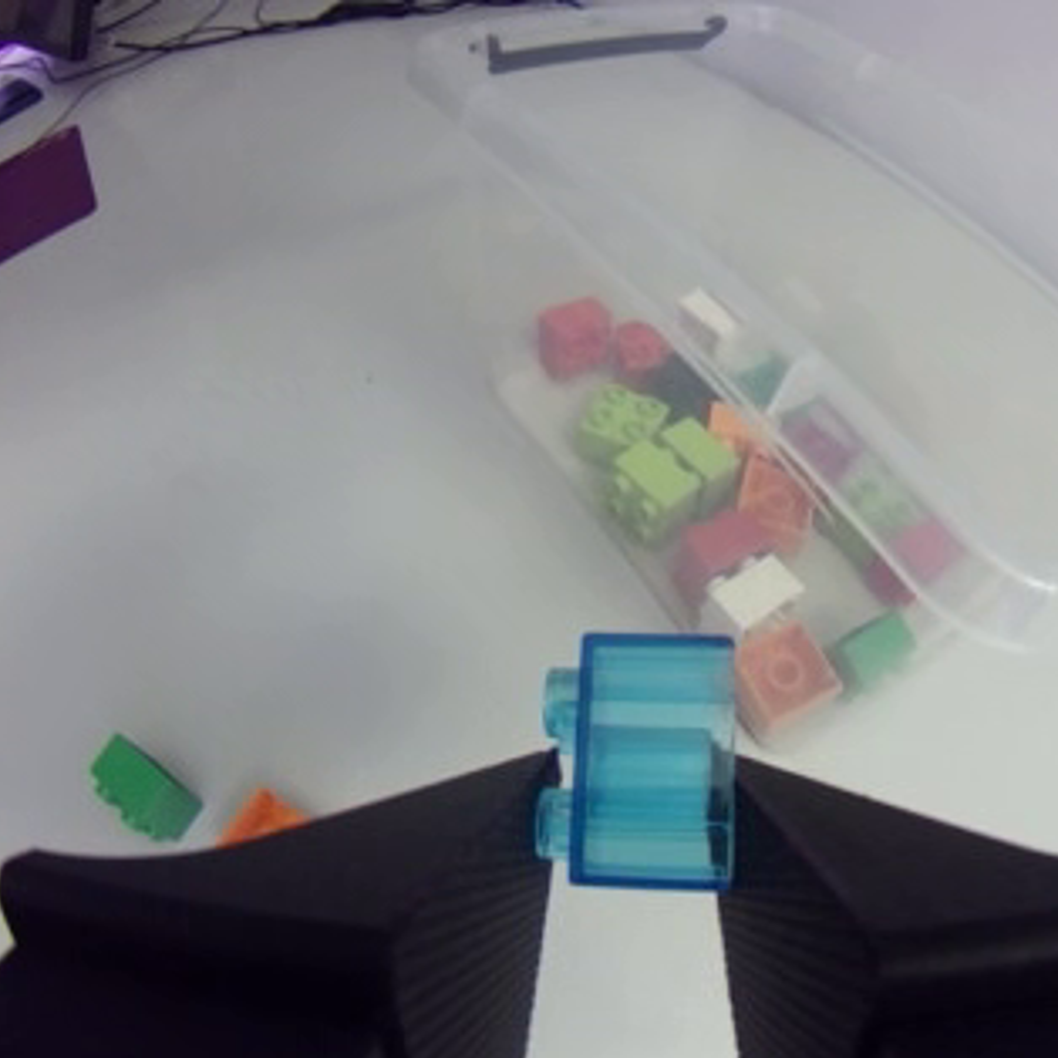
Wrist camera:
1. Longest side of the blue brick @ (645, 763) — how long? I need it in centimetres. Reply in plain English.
The overall length of the blue brick @ (645, 763) works out to 3.2 cm.
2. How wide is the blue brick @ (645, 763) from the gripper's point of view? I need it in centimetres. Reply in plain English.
The blue brick @ (645, 763) is approximately 2.0 cm in width.
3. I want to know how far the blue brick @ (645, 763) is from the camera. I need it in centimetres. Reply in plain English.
Along the camera's viewing axis, the blue brick @ (645, 763) is 9.3 cm out.
